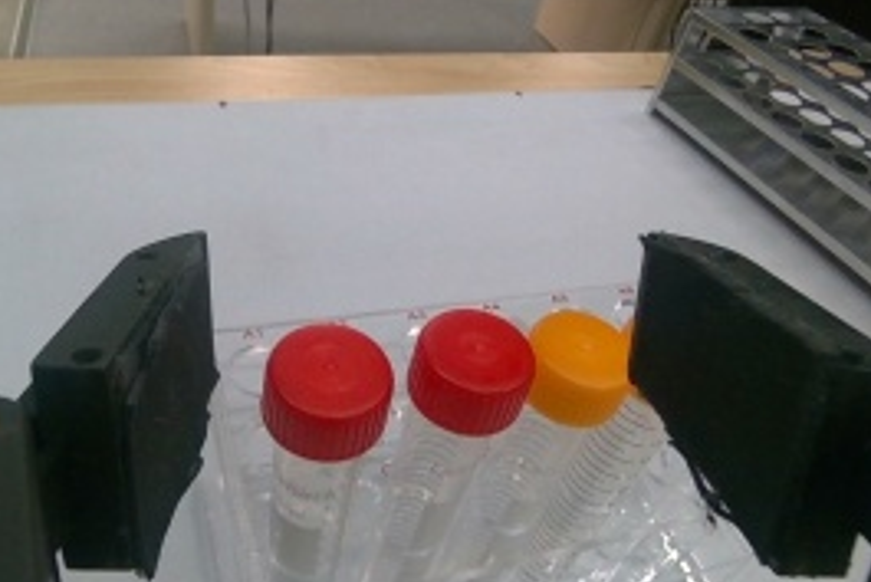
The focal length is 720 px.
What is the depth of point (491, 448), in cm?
13.5
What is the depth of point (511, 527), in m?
0.16
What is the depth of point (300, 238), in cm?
33.8
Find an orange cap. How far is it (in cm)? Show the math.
Position in the image: (580, 386)
Edges: (580, 314), (580, 425)
Size in pixels = 425 - 314 = 111 px
True size: about 2.1 cm
Depth = focal length * true size / size in pixels = 720 * 2.1 / 111 = 13.6 cm
